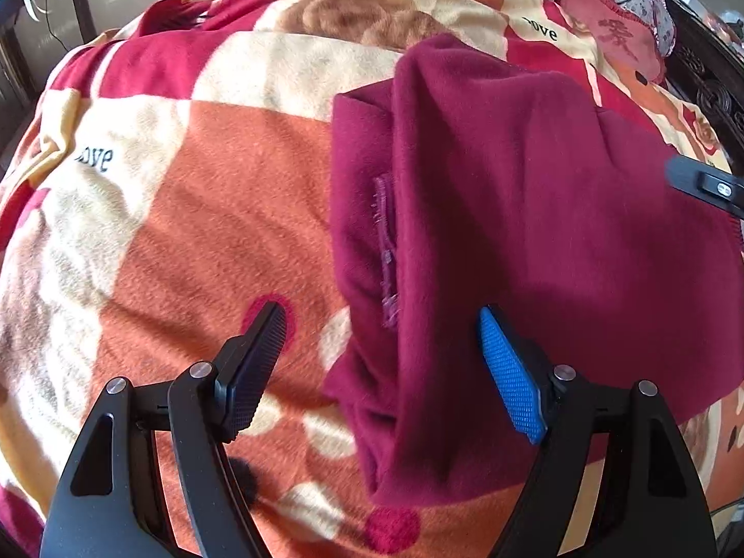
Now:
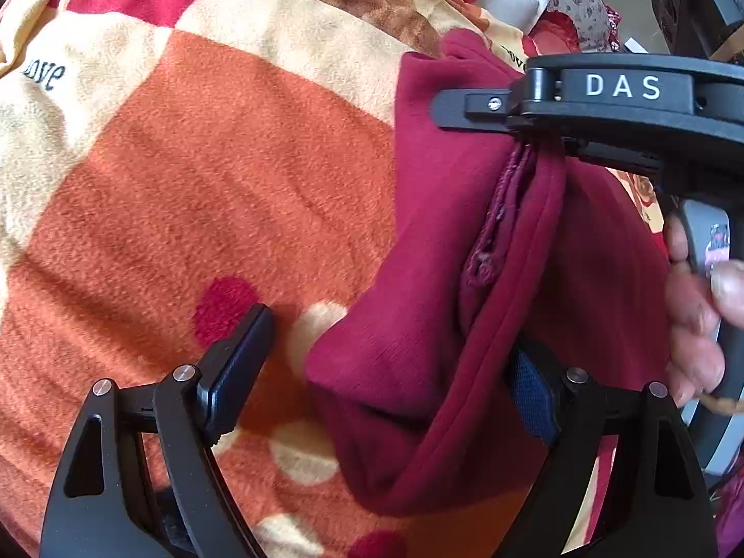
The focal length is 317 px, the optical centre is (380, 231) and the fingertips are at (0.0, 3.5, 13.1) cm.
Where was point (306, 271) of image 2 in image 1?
[331, 284]
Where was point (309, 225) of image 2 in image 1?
[330, 245]
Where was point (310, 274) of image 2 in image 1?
[335, 286]
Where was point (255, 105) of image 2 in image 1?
[270, 151]
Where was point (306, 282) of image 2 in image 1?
[332, 292]
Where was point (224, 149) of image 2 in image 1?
[253, 194]
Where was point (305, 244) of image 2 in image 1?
[328, 261]
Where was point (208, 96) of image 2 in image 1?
[232, 152]
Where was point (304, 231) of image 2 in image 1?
[326, 250]
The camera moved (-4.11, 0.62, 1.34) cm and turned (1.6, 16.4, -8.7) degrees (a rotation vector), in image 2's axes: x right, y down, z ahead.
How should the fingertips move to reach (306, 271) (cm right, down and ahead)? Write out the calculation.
In image 1: (331, 284)
Lens distortion: small
Corrected for the turn = (331, 284) rotated by (-1.6, -16.4, 8.7) degrees = (221, 282)
Disparity in x = 221 − 306 = -85 px
Pixels from centre = 221 − 380 = -159 px
Depth = (focal length × move right − pixels from centre × move ahead) ÷ disparity = (317 × (-4.11) − (-159) × 1.34) ÷ (-85) = (-1302.87 − (-213.06)) ÷ (-85) = -1089.81 ÷ (-85) = 12.8 cm
Right of the camera = (x − centre x) × depth ÷ focal length = (306 − 380) × 12.8 ÷ 317 = -3.0 cm
Down from the camera = (y − centre y) × depth ÷ focal length = (271 − 231) × 12.8 ÷ 317 = 1.6 cm
From the fingertips = (right, down, depth) − fingertips = (-3.0, 1.6, 12.8) − (0.0, 3.5, 13.1) = (-3.0, -1.9, -0.3) cm
If I closed now, would that point be between the fingertips? maybe
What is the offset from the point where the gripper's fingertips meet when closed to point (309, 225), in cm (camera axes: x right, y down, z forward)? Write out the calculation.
In image 1: (330, 245)
Lens distortion: small
Corrected for the turn = (330, 245) rotated by (-1.6, -16.4, 8.7) degrees = (227, 240)
Disparity in x = 227 − 309 = -82 px
Pixels from centre = 227 − 380 = -153 px
Depth = (focal length × move right − pixels from centre × move ahead) ÷ disparity = (317 × (-4.11) − (-153) × 1.34) ÷ (-82) = (-1302.87 − (-205.02)) ÷ (-82) = -1097.85 ÷ (-82) = 13.4 cm
Right of the camera = (x − centre x) × depth ÷ focal length = (309 − 380) × 13.4 ÷ 317 = -3.0 cm
Down from the camera = (y − centre y) × depth ÷ focal length = (225 − 231) × 13.4 ÷ 317 = -0.3 cm
From the fingertips = (right, down, depth) − fingertips = (-3.0, -0.3, 13.4) − (0.0, 3.5, 13.1) = (-3.0, -3.8, 0.3) cm
If I closed now, would that point be between the fingertips? no
